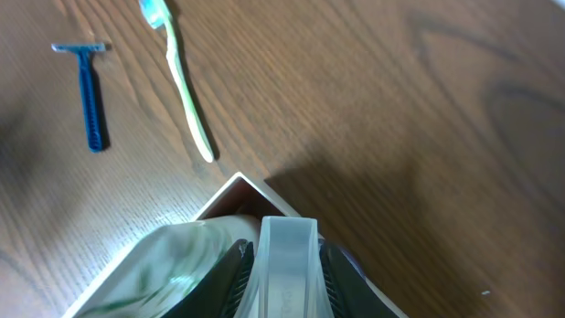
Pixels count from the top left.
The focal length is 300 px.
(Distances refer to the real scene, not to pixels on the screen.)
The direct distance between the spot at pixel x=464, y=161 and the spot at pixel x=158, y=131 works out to 27.9 cm.
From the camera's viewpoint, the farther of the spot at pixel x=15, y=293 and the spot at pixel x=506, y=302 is the spot at pixel x=15, y=293.
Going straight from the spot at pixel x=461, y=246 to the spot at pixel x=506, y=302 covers 5.3 cm.
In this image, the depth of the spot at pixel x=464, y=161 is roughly 25.3 cm.
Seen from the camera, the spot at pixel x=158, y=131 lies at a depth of 28.5 cm.
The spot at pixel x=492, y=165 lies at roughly 25.1 cm from the camera.
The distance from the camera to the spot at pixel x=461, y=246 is 24.5 cm.
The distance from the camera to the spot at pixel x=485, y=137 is 25.4 cm.
